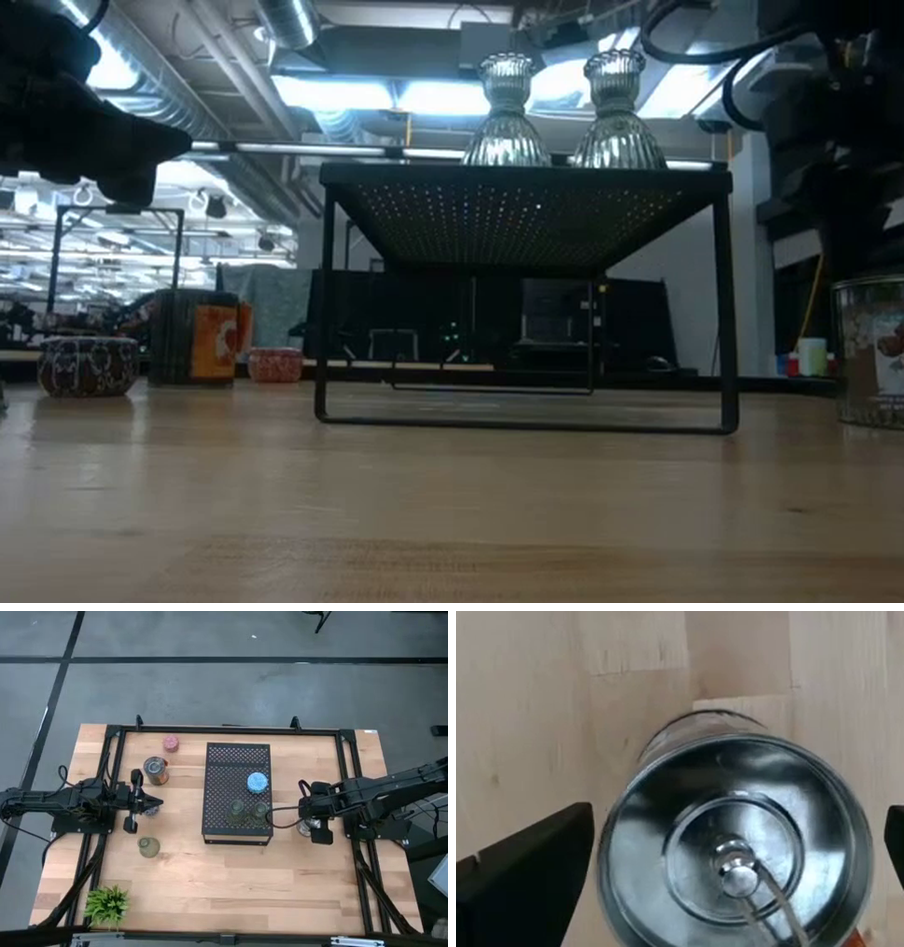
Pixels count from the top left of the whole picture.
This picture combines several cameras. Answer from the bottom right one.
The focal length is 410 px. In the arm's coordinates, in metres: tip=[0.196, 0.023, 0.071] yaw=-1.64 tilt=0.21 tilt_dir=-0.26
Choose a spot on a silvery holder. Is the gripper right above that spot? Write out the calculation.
Silvery holder: at (733, 859)
Where the gripper would land: (746, 825)
Gap right in the image ≈ -0.004 m
Gap up in the image ≈ -0.007 m
Image right, in the arm's axes = (cos(yaw), sin(yaw)) = (cos(-1.64), sin(-1.64)) = (-0.069, -0.998)
Image up, in the arm's axes = (-sin(yaw), cos(yaw)) = (0.998, -0.069)
Move = gap right * image right + gap up * image up = -0.004 * (-0.069, -0.998) + (-0.007) * (0.998, -0.069) = (-0.007, 0.004) m
New position = tip + move = (0.196, 0.023) + (-0.007, 0.004) = (0.189, 0.027) m
Length of the move = sqrt((-0.007)^2 + 0.004^2) = 0.008 m
Lined up (within 0.02 m)? 0.008 < 0.02, so yes
